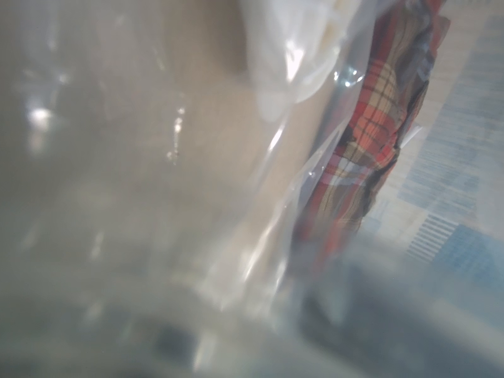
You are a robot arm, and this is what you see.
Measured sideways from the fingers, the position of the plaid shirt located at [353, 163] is 4 inches to the right.
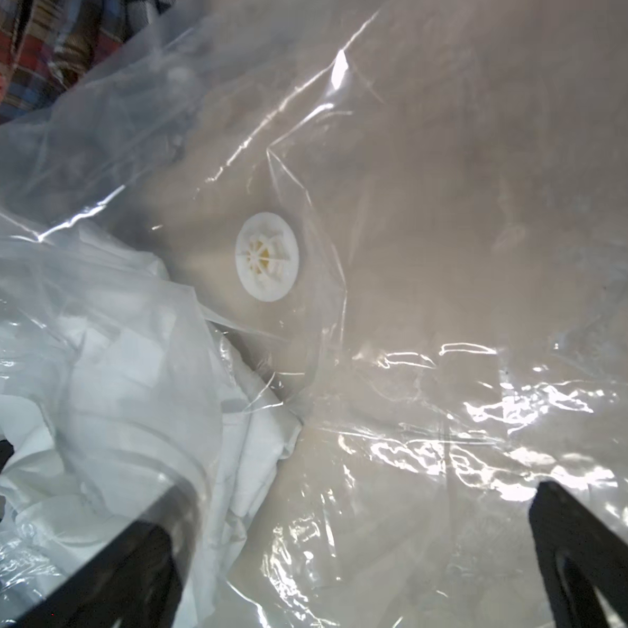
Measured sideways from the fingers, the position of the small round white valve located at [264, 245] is 3 inches to the left.
